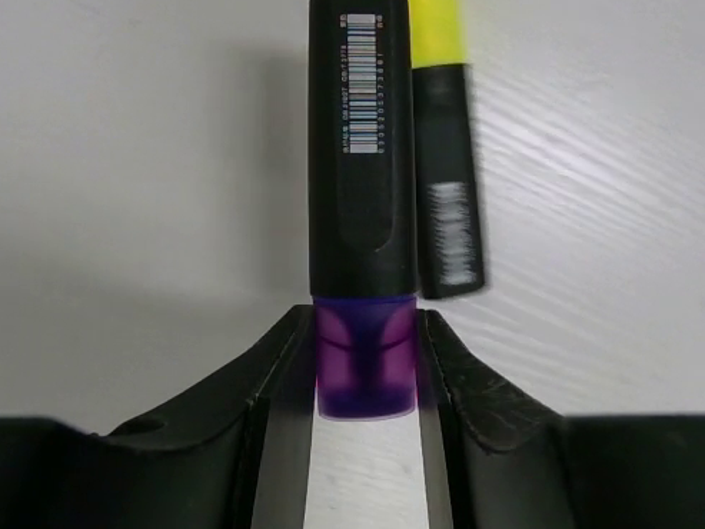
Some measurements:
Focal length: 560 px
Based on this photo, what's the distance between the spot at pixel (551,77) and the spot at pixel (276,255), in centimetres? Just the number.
11.0
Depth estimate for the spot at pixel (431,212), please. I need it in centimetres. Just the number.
17.4
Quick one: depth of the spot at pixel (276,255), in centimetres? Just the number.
18.2
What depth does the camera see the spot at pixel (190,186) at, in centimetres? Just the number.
17.6
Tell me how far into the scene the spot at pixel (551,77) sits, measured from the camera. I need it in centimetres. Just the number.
18.6
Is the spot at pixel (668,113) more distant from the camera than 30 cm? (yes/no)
no
